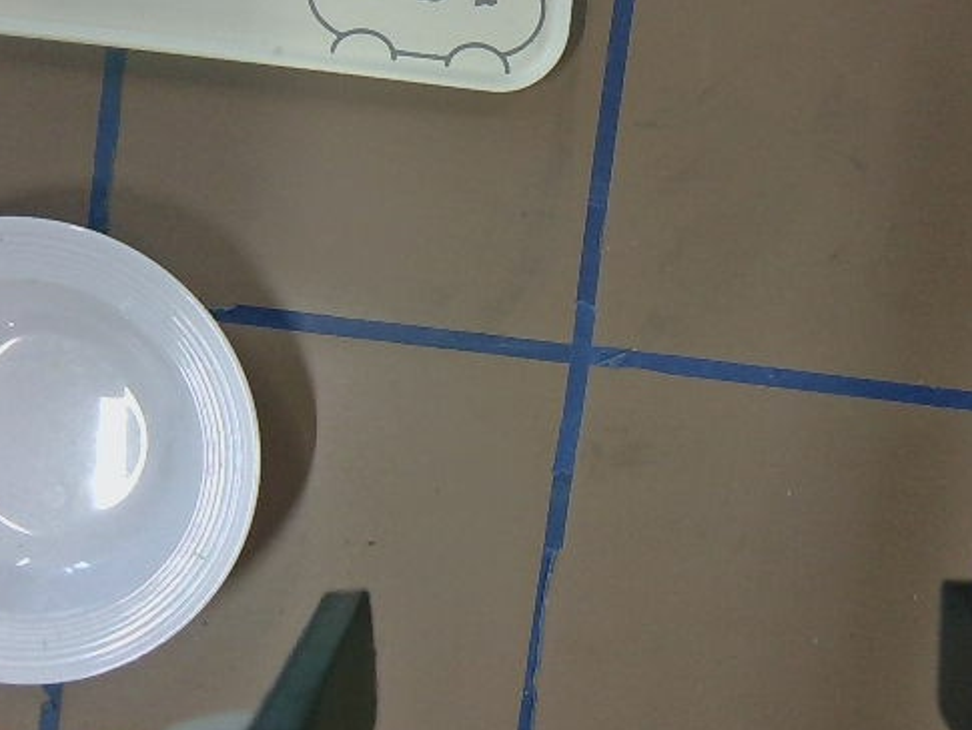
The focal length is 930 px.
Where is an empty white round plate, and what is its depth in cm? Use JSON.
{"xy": [77, 454], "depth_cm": 46.4}
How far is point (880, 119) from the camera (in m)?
0.478
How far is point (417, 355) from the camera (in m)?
0.475
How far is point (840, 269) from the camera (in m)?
0.483
